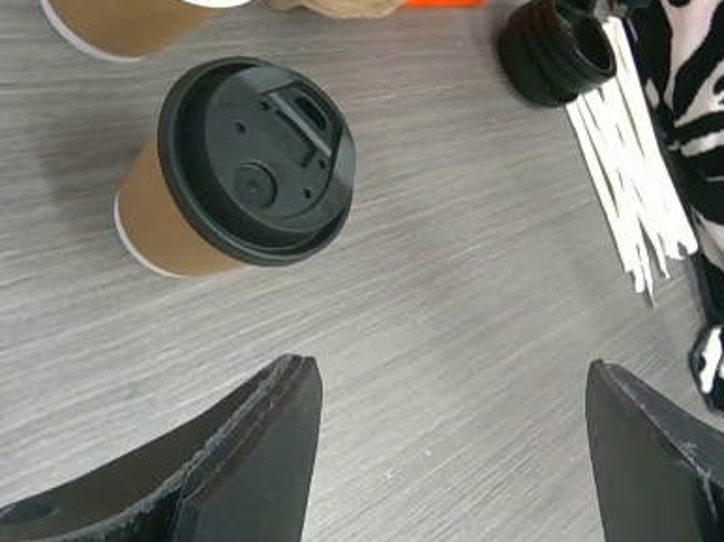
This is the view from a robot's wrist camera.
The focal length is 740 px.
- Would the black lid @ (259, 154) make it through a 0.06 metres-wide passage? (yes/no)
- no
